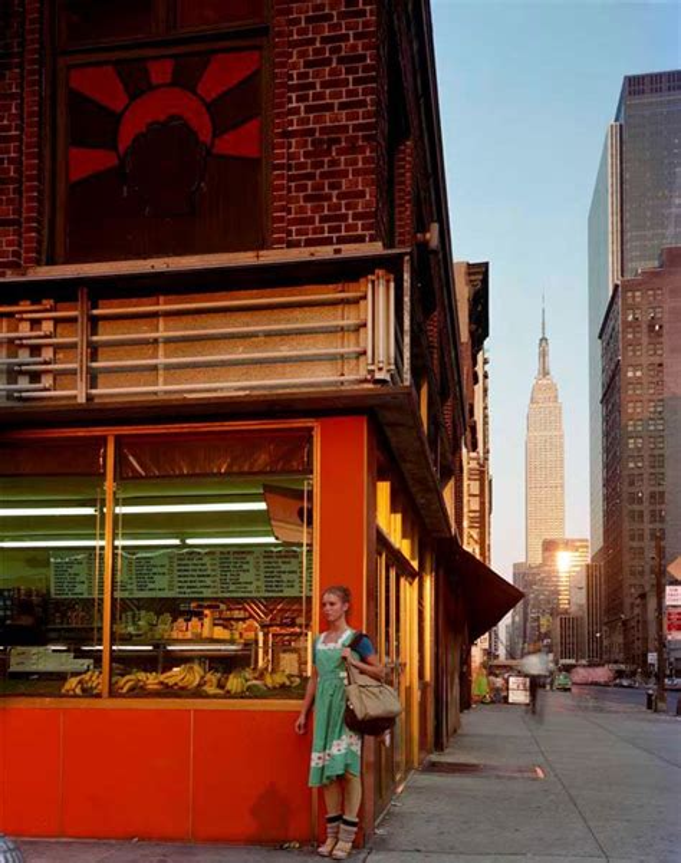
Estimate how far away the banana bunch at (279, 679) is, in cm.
864.1
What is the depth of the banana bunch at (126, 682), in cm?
875.8
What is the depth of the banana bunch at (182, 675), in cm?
874.2
